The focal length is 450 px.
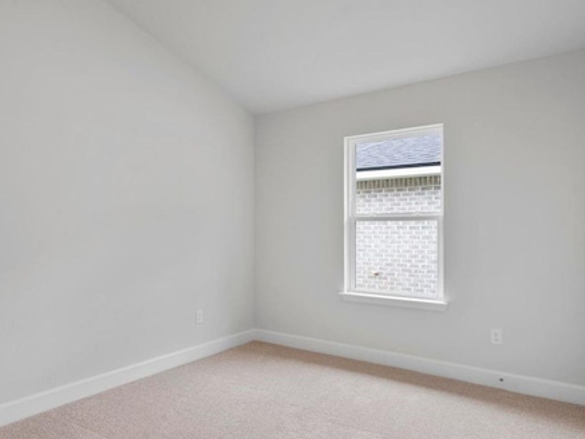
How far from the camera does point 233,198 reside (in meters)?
4.47

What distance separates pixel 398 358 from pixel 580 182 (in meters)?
1.86

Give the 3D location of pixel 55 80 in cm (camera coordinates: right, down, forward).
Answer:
(-159, -93, 297)

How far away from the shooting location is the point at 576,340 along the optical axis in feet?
10.2

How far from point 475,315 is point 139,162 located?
2.85 metres

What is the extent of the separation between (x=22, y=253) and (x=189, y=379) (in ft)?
5.05

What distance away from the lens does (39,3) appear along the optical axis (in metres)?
2.89

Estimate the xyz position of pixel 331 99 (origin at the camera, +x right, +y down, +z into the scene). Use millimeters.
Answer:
(347, -1099, 4252)

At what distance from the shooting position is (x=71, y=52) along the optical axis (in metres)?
3.08

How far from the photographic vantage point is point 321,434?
257 cm

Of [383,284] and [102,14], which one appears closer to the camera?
[102,14]

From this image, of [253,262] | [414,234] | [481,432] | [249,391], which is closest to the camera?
[481,432]

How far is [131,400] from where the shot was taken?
9.76 ft

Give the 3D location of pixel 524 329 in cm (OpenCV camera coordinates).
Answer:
(164, 79, 329)

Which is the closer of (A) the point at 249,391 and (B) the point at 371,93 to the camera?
(A) the point at 249,391

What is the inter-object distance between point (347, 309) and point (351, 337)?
0.25 metres

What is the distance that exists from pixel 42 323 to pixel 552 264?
345 centimetres

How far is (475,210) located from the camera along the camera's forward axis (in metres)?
3.51

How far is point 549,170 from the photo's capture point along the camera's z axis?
10.6ft

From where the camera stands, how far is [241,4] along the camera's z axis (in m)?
3.18

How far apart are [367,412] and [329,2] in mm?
2667

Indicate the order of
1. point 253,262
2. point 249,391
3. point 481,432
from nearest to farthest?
1. point 481,432
2. point 249,391
3. point 253,262

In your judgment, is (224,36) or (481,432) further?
(224,36)
